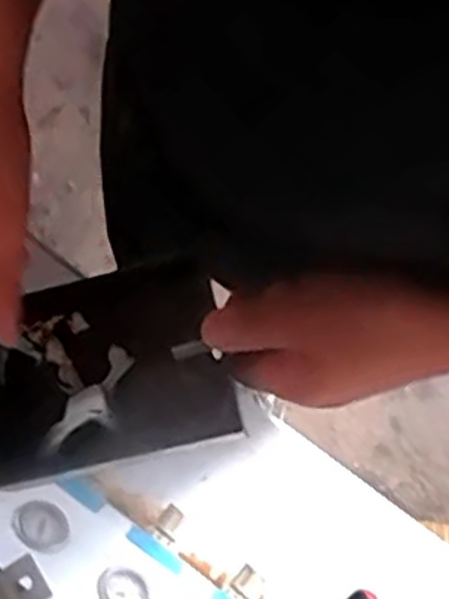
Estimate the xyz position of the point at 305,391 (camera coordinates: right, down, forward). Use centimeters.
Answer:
(4.1, 4.8, 44.3)

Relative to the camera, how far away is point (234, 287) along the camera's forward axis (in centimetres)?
50.0

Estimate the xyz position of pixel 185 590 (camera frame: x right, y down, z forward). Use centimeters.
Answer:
(-3.6, 25.5, 74.0)

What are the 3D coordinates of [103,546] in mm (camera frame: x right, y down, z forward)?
(-105, 213, 722)

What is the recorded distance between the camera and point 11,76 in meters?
0.402

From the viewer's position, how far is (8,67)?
1.313 feet

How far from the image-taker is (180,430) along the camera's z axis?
0.470 m

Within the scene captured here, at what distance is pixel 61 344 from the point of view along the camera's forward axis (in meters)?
0.521

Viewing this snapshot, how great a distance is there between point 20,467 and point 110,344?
0.093 m

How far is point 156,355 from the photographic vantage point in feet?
1.688

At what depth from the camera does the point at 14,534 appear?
0.696 m

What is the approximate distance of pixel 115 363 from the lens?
51.4 centimetres

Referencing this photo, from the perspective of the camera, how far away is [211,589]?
755 mm
